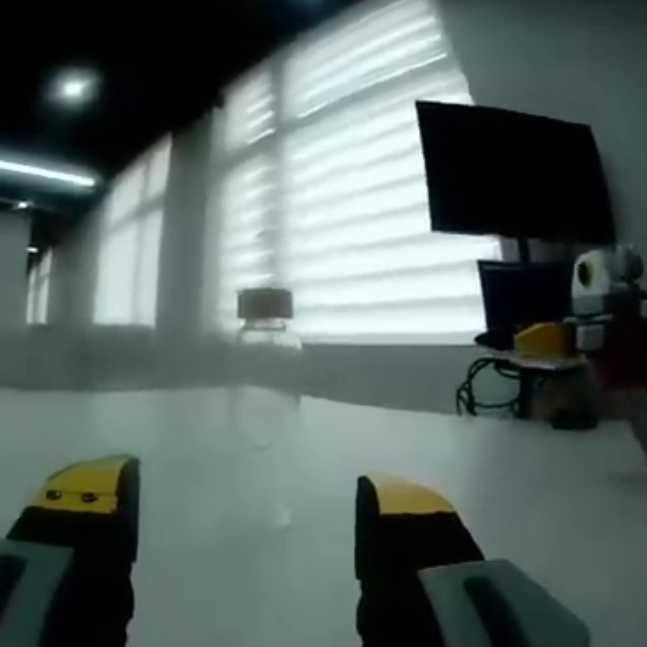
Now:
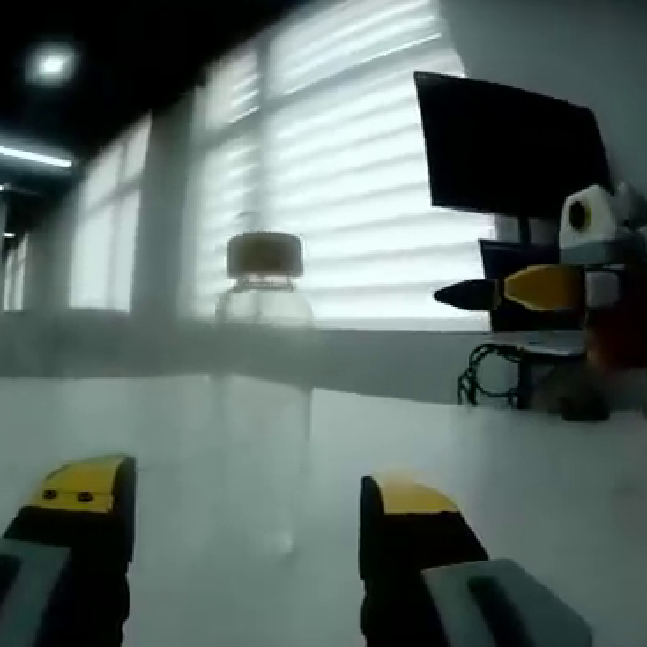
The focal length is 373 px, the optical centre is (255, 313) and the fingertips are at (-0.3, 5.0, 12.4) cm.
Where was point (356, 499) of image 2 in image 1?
[353, 499]
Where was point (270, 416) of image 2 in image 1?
[281, 424]
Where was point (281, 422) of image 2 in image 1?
[287, 430]
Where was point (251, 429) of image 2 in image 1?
[263, 436]
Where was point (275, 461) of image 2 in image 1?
[279, 467]
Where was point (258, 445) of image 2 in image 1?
[268, 449]
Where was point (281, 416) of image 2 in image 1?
[281, 424]
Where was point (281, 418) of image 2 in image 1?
[287, 426]
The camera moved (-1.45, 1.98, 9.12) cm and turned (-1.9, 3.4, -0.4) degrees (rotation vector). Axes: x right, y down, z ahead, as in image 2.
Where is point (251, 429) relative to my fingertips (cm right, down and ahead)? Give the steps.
Same point in image 1: (263, 436)
Lens distortion: too large to triangulate
Depth by eye ≈ 20.8 cm
Right of the camera ≈ -0.2 cm
Down from the camera ≈ 6.7 cm
Offset = (right, down, depth) − fingertips = (-0.2, 6.7, 20.8) − (-0.3, 5.0, 12.4) = (0.1, 1.7, 8.4) cm
Between the fingers? no
